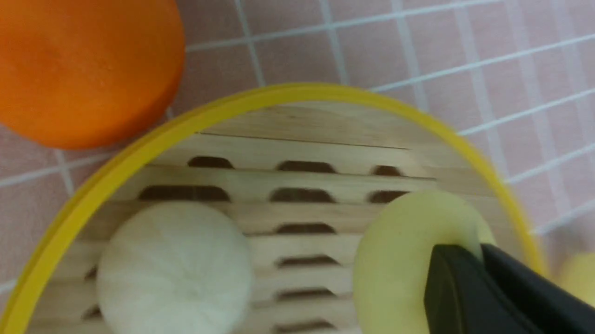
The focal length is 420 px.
Identify whichever of the spot at (x=278, y=148) and the spot at (x=159, y=69) lies farther from the camera.
The spot at (x=278, y=148)
Could you estimate how far the spot at (x=8, y=282) is from the camera? No need to be exact. Don't use digits.
Seventeen centimetres
Please compare the spot at (x=196, y=154) and the spot at (x=559, y=128) and say which is nearer to the camera.
The spot at (x=196, y=154)
